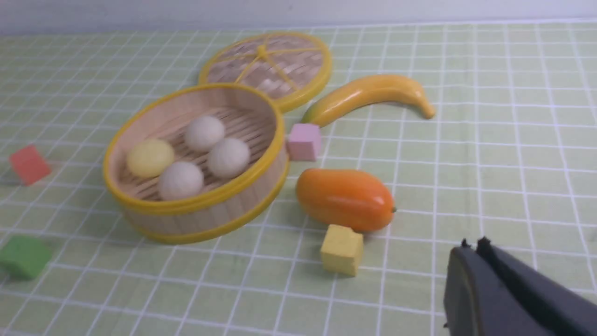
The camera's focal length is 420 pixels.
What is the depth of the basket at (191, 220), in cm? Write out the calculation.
Real size ≈ 20.6 cm
Edge pixels: (117, 202), (283, 123)
Apparent size = √((283 - 117)² + (202 - 123)²) = 184 px
Depth = focal length · real size / apparent size = 420 · 20.6 / 184 = 47.0 cm
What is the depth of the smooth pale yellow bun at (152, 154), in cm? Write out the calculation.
Real size ≈ 5.6 cm
Edge pixels: (133, 173), (167, 142)
Apparent size = √((167 - 133)² + (173 - 142)²) = 46 px
Depth = focal length · real size / apparent size = 420 · 5.6 / 46 = 51.1 cm
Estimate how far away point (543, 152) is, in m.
0.51
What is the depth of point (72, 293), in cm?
46.4
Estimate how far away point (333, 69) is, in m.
0.69
